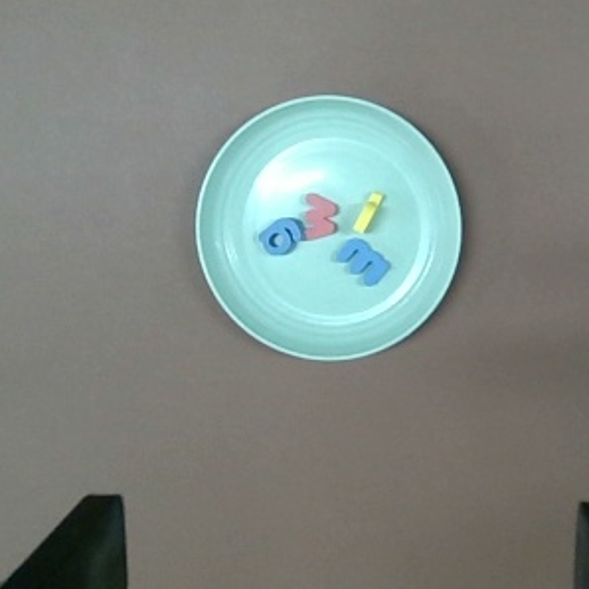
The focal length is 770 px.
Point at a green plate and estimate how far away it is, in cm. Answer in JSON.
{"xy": [305, 299], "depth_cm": 59.9}
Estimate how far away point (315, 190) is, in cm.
59.2
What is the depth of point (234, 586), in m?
0.63
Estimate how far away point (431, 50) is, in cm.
58.8
